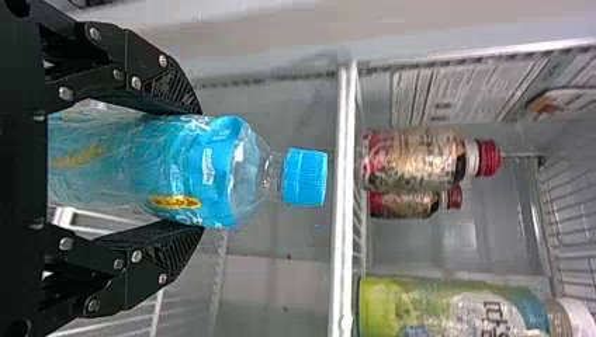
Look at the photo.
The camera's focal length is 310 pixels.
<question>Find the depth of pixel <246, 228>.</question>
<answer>about 61.8 centimeters</answer>
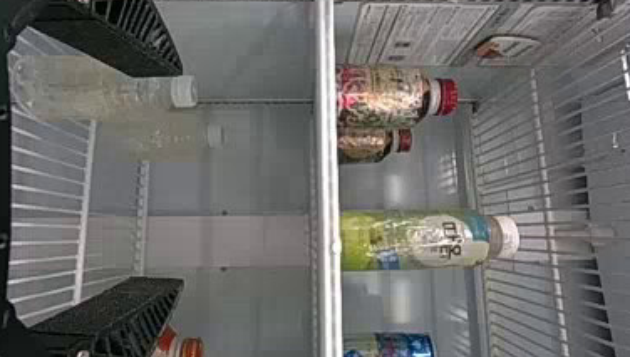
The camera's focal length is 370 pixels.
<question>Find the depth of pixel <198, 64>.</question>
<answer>about 47.8 centimeters</answer>
